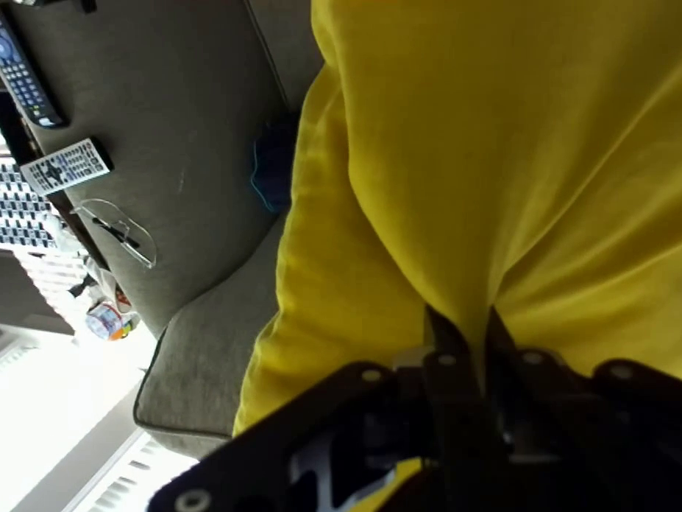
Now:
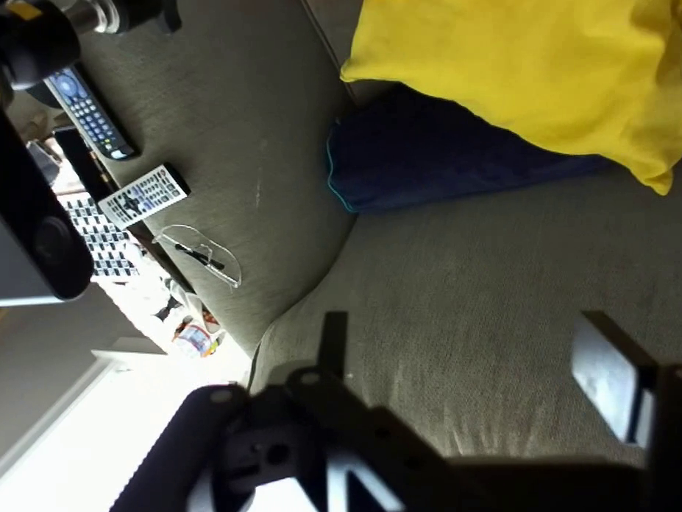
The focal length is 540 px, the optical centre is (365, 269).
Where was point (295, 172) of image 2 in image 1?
[221, 165]
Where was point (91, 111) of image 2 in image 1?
[23, 76]
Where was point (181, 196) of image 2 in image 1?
[104, 171]
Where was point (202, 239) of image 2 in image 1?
[121, 216]
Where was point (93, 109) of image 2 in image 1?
[25, 74]
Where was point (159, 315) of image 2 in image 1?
[72, 291]
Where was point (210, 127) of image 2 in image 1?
[141, 109]
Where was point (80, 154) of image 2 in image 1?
[9, 118]
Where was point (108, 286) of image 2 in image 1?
[24, 256]
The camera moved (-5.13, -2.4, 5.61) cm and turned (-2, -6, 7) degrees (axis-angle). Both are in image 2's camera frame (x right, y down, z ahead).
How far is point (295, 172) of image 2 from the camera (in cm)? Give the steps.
In image 1: (221, 165)
Lens distortion: small
With the camera's turn undone = (221, 165) rotated by (2, 6, -7) degrees = (267, 163)
Disparity in x = 267 - 295 = -28 px
Pixels from centre = 267 - 365 = -98 px
Depth = (focal length * move right - pixels from centre * move ahead) / disparity = (540 * (-5.13) - (-98) * 5.61) / (-28) = (-2770.2 - (-549.78)) / (-28) = -2220.42 / (-28) = 79.3 cm
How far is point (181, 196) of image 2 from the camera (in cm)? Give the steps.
In image 1: (104, 171)
Lens distortion: small
With the camera's turn undone = (104, 171) rotated by (2, 6, -7) degrees = (159, 184)
Disparity in x = 159 - 181 = -22 px
Pixels from centre = 159 - 365 = -206 px
Depth = (focal length * move right - pixels from centre * move ahead) / disparity = (540 * (-5.13) - (-206) * 5.61) / (-22) = (-2770.2 - (-1155.66)) / (-22) = -1614.54 / (-22) = 73.4 cm
